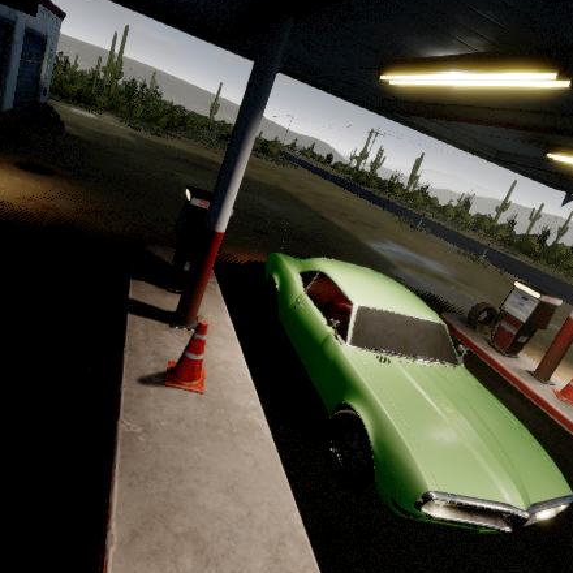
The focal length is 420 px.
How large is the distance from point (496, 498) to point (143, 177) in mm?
13546

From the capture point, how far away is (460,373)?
17.5 ft

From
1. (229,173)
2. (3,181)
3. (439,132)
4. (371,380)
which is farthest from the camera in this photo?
(439,132)

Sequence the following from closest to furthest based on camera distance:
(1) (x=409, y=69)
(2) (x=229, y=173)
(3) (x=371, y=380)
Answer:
(3) (x=371, y=380) < (2) (x=229, y=173) < (1) (x=409, y=69)

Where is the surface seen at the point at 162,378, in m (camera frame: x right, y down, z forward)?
(-1.31, 0.95, 4.41)

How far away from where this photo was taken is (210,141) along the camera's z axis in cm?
4084

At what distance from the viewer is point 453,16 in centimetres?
338

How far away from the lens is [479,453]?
155 inches

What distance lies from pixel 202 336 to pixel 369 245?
1318 centimetres

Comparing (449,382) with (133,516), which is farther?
(449,382)

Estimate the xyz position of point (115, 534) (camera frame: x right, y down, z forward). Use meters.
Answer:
(-1.13, 1.62, 2.84)

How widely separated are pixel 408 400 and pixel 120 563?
278 centimetres

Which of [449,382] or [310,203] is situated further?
[310,203]

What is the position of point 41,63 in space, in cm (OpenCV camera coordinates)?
(-901, -818, 1428)

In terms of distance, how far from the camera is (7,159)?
10053 mm

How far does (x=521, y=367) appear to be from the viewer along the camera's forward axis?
8.93 m

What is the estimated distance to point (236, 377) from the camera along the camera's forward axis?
16.2 ft

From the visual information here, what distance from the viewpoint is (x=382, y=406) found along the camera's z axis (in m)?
4.02

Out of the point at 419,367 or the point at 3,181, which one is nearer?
the point at 419,367

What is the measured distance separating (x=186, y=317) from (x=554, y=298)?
746cm

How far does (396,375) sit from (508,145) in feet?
22.8

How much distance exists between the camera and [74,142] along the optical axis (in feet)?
49.4

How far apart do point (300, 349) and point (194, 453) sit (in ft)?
7.22
